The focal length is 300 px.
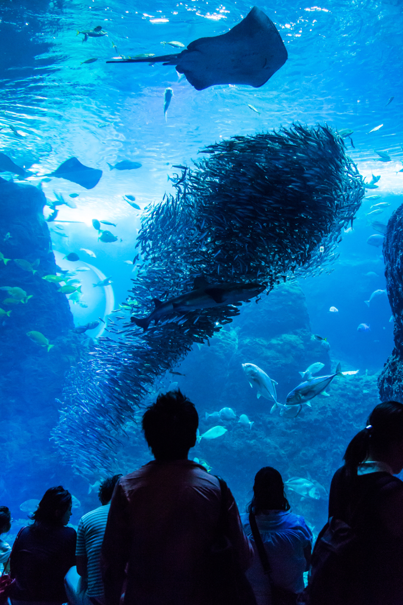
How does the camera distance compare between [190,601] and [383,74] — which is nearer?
[190,601]

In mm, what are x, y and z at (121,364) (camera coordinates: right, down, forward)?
(-1215, 941, 4613)

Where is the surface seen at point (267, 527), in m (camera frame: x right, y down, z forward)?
(0.44, 1.50, 2.02)

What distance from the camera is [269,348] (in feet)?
51.5

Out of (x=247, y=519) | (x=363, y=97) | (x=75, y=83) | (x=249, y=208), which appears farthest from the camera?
(x=363, y=97)

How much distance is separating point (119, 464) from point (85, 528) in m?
9.50

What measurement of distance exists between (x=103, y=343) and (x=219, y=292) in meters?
2.83

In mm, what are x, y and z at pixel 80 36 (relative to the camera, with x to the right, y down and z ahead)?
(-3774, -8332, 9543)

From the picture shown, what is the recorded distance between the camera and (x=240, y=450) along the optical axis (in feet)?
39.1

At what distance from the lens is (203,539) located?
4.53ft

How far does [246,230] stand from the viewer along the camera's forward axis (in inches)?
146

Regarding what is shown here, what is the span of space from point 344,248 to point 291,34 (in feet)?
116

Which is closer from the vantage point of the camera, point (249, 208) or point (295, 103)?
point (249, 208)

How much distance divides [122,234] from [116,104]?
757 inches

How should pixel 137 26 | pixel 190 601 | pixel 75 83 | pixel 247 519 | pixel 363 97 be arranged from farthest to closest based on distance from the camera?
pixel 363 97 → pixel 75 83 → pixel 137 26 → pixel 247 519 → pixel 190 601

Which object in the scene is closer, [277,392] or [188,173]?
[188,173]

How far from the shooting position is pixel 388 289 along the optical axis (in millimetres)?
5265

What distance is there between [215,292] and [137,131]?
1612 centimetres

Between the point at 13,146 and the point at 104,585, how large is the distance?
67.4 feet

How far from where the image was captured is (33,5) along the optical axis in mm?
8121

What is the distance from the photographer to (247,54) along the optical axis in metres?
3.95

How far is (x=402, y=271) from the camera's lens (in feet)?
14.9

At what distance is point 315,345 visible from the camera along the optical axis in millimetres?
16815
